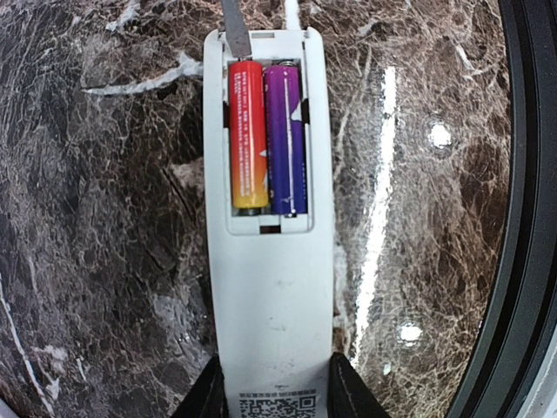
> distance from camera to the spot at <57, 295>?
10.8 centimeters.
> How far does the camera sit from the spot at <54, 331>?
10.9 centimeters.
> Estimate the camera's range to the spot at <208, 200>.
8.1 centimeters.
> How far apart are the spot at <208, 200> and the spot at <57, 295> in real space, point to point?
9.3 centimeters.
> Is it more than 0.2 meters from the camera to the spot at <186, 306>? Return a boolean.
False
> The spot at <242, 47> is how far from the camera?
7.8 centimeters.
